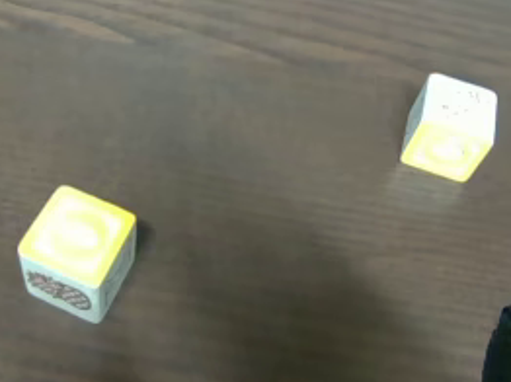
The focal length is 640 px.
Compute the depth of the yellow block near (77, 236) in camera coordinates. Close to 20.7 centimeters.
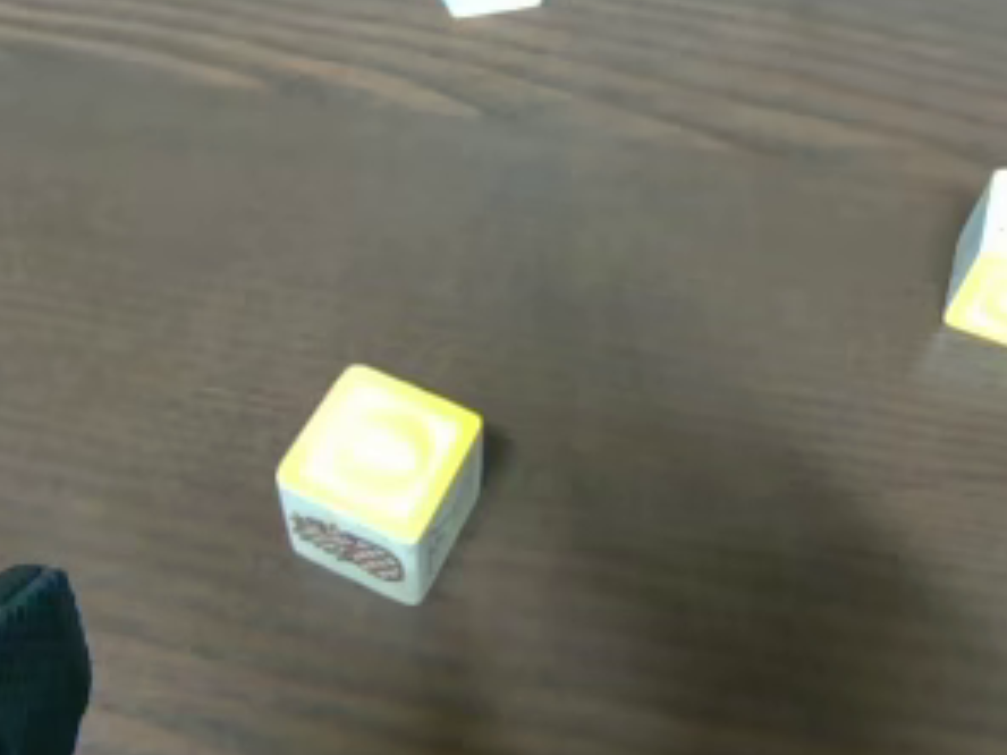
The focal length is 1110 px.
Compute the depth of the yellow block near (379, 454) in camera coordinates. Close to 20.7 centimeters.
